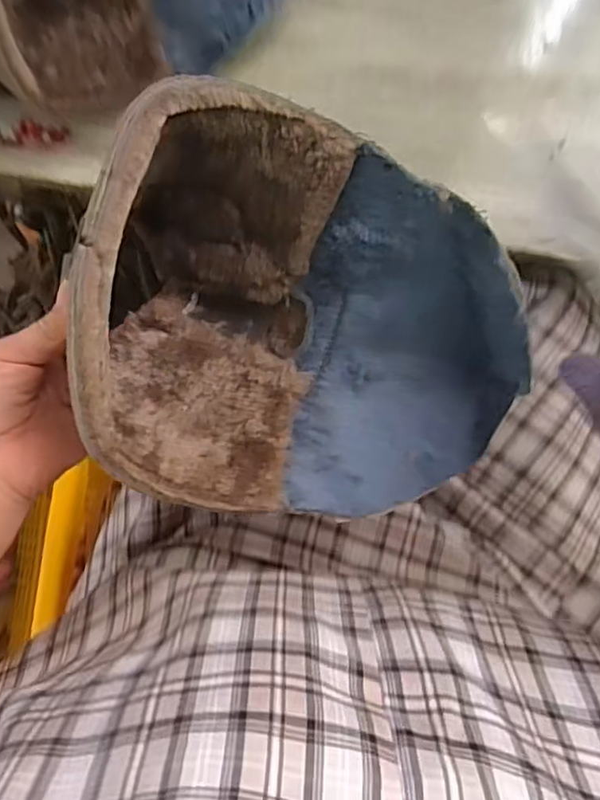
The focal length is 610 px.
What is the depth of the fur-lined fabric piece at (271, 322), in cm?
27.7
